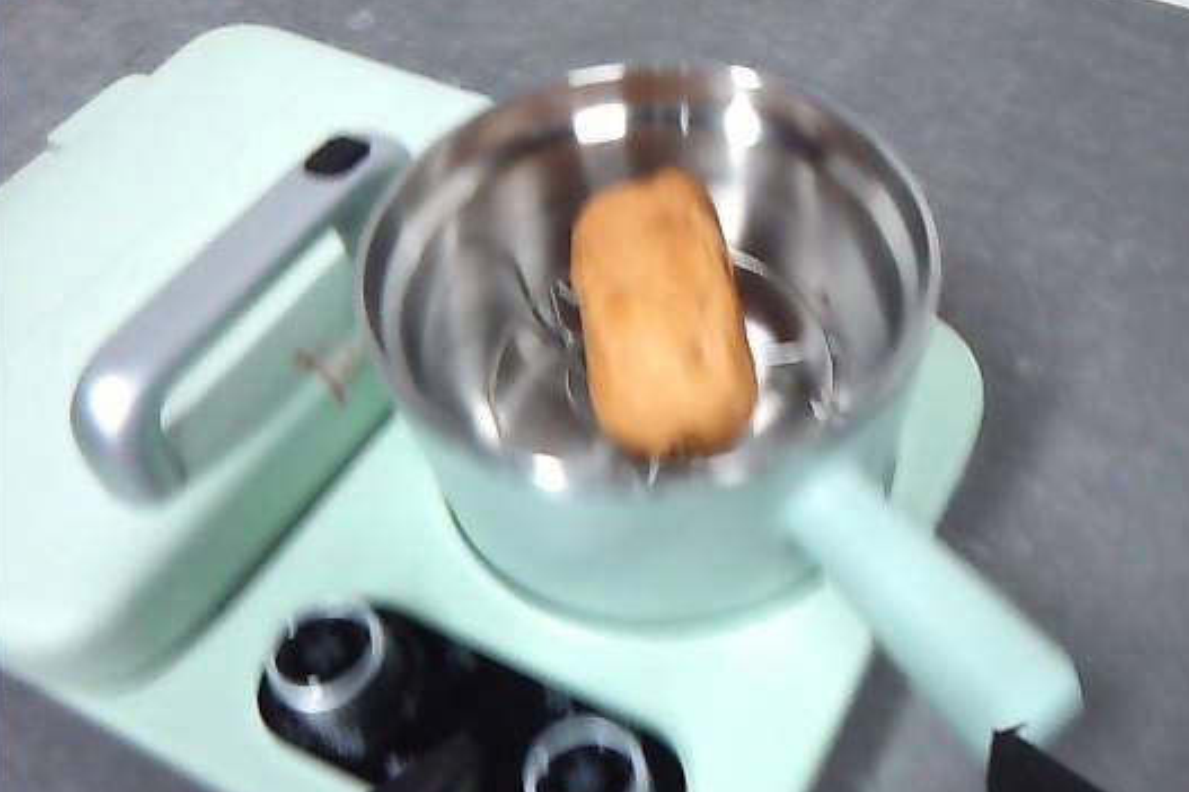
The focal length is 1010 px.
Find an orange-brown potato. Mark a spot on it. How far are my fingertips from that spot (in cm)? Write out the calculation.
Where the fingertips would meet: at (739, 768), depth ≈ 12.3 cm
Orange-brown potato: at (659, 312), depth ≈ 27.0 cm
Forward = object depth - fingertip depth = 27.0 - 12.3 = 14.7 cm
Right of the fingertips ≈ -2.0 cm
Down from the fingertips ≈ -8.6 cm
Total distance = √(forward² + right² + down²) = √(14.7² + (-2.0)² + (-8.6)²) = 17.1 cm
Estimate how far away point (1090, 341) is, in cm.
44.1
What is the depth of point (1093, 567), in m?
0.384
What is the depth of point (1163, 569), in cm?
38.3
